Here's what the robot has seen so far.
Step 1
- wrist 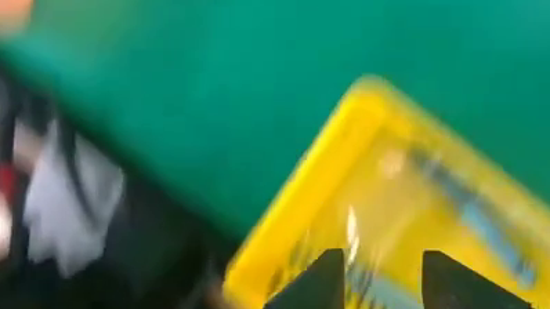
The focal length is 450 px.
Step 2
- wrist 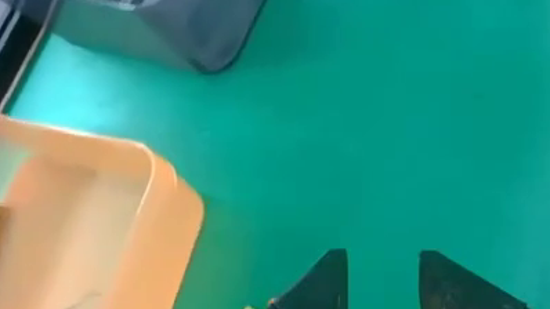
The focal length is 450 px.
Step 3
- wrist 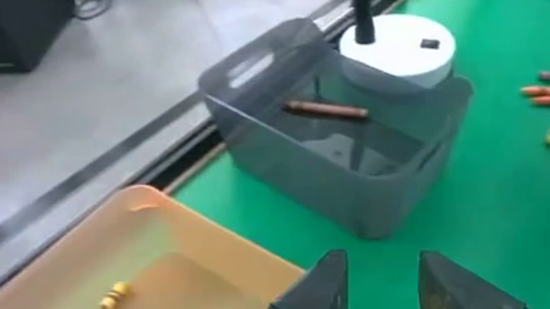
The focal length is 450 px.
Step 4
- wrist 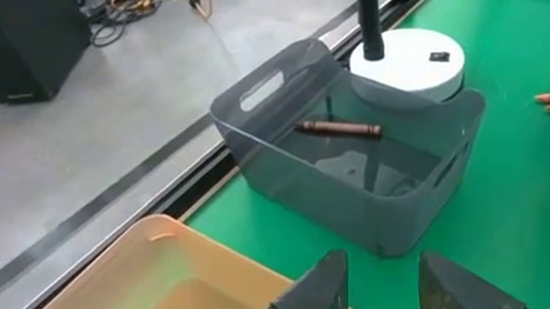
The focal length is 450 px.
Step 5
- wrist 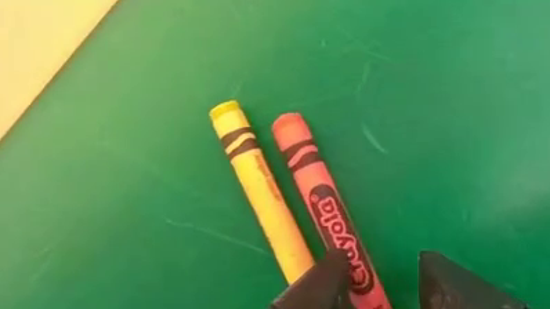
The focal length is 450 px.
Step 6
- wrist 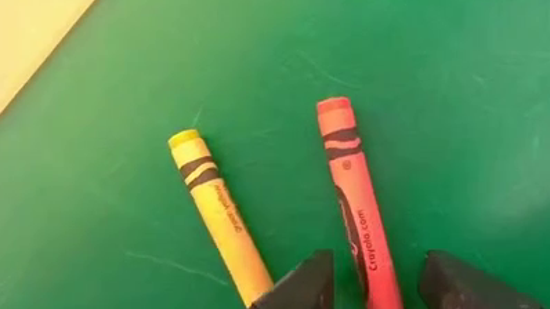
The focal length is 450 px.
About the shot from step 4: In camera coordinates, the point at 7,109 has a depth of 235 centimetres.
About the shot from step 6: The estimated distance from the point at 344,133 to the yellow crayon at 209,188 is 4 centimetres.
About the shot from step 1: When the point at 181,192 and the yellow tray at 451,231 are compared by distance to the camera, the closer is the yellow tray at 451,231.
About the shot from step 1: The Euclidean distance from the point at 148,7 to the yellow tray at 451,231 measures 19 centimetres.
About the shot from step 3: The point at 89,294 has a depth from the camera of 33 centimetres.
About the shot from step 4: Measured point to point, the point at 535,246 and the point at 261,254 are 22 centimetres apart.
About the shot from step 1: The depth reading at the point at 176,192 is 27 centimetres.
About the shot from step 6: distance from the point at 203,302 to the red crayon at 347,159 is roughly 6 centimetres
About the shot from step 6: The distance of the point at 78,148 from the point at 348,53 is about 8 centimetres.
